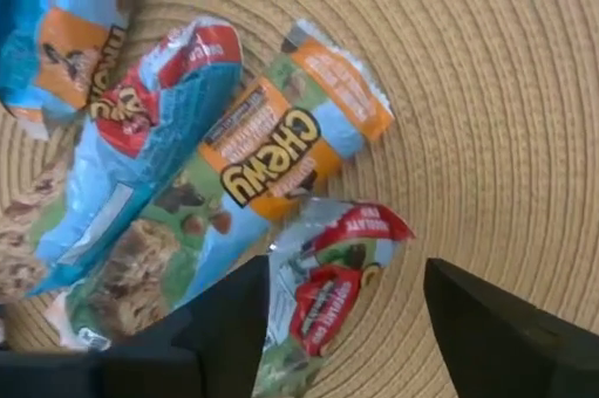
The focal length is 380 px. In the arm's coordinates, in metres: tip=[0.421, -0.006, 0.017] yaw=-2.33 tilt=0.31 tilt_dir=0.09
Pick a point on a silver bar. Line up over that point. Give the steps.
Silver bar: at (331, 275)
Where the gripper would land: (350, 272)
Gap right in the picture ≈ -0.006 m
Gap up in the picture ≈ -0.001 m
Picture right, in the arm's axes = (cos(yaw), sin(yaw)) = (cos(-2.33), sin(-2.33)) = (-0.688, -0.725)
Picture up, in the arm's axes = (-sin(yaw), cos(yaw)) = (0.725, -0.688)
Move = gap right * picture right + gap up * picture up = -0.006 * (-0.688, -0.725) + (-0.001) * (0.725, -0.688) = (0.003, 0.005) m
Goal = tip + move = (0.421, -0.006) + (0.003, 0.005) = (0.424, -0.001) m
Length of the move = sqrt(0.003^2 + 0.005^2) = 0.006 m
Lined up already (within 0.02 m)? 0.006 < 0.02, so yes
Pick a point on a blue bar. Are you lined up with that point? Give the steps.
Blue bar: at (260, 158)
Where the gripper would land: (350, 272)
Gap right in the picture ≈ -0.027 m
Gap up in the picture ≈ 0.033 m
Picture right, in the arm's axes = (cos(yaw), sin(yaw)) = (cos(-2.33), sin(-2.33)) = (-0.688, -0.725)
Picture up, in the arm's axes = (-sin(yaw), cos(yaw)) = (0.725, -0.688)
Move = gap right * picture right + gap up * picture up = -0.027 * (-0.688, -0.725) + 0.033 * (0.725, -0.688) = (0.043, -0.003) m
Goal = tip + move = (0.421, -0.006) + (0.043, -0.003) = (0.464, -0.009) m
Length of the move = sqrt(0.043^2 + (-0.003)^2) = 0.043 m
Lined up (within 0.02 m)? 0.043 >= 0.02, so no
